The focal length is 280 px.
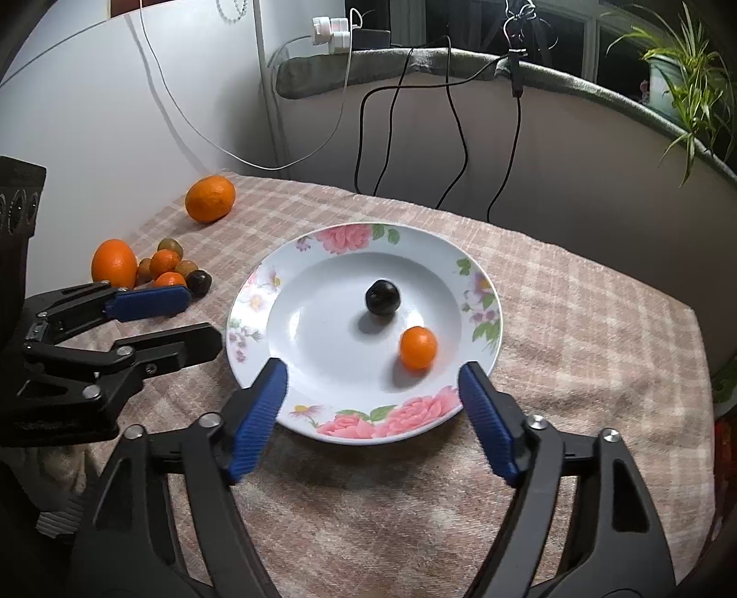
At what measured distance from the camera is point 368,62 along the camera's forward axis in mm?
331

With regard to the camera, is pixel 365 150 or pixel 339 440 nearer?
pixel 339 440

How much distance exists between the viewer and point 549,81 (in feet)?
0.734

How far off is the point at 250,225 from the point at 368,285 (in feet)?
0.603

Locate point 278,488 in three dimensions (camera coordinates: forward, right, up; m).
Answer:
(0.126, -0.050, -0.105)

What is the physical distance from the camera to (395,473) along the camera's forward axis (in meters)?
0.132

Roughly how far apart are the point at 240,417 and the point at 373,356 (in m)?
0.114

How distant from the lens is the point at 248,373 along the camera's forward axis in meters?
0.150

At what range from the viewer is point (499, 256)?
253 mm

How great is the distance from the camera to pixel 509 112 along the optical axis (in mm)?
289

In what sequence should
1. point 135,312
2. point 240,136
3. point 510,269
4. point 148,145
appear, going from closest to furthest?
1. point 135,312
2. point 510,269
3. point 148,145
4. point 240,136

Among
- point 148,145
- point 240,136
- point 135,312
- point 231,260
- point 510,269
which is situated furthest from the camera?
point 240,136

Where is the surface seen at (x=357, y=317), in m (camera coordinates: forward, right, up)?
(0.205, -0.008, -0.013)

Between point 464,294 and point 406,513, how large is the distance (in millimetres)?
144

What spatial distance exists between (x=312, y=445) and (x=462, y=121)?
424 millimetres

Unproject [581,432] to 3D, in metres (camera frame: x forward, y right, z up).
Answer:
(0.130, 0.137, -0.088)

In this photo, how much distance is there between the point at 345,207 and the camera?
12.83 inches

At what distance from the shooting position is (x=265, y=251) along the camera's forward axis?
27.7cm

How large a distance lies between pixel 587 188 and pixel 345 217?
34.1cm

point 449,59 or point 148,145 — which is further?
point 148,145

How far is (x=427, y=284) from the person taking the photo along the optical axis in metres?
0.212

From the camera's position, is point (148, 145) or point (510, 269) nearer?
point (510, 269)

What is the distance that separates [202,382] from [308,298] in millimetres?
104
